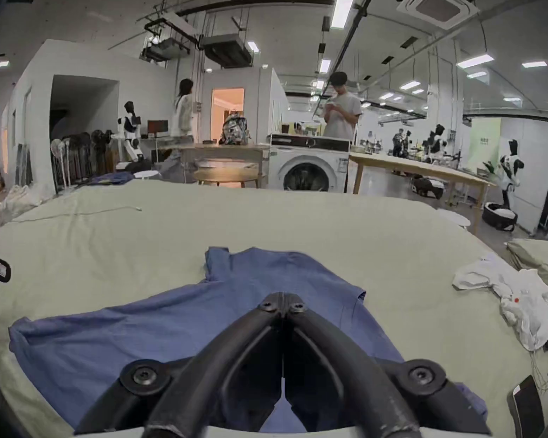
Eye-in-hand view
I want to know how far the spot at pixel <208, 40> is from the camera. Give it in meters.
Looks like 3.671 meters.

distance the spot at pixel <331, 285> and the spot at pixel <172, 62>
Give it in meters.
About 7.381 meters, straight-line.

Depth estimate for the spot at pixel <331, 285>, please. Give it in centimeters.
Depth: 35.5 centimeters.

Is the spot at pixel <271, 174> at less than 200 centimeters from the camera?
yes

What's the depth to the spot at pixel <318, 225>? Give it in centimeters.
61.8 centimeters from the camera.

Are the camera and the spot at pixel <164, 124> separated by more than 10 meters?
no

